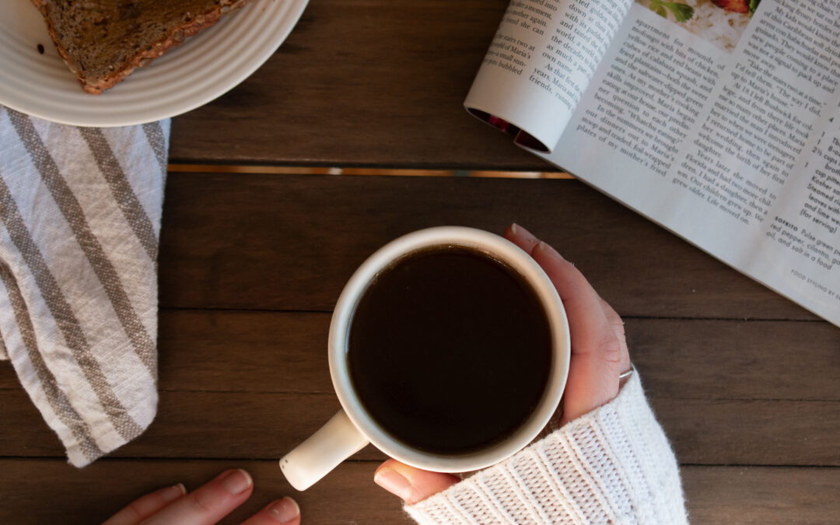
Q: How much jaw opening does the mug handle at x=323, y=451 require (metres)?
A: 0.015 metres
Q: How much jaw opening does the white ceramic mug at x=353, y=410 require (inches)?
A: 3.6 inches
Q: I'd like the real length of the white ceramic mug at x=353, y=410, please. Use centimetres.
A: 12.9 centimetres
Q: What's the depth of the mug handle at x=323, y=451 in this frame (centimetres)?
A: 30.6 centimetres
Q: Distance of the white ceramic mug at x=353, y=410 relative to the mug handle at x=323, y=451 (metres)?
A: 0.019 metres
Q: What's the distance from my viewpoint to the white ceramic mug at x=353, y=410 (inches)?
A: 12.2 inches
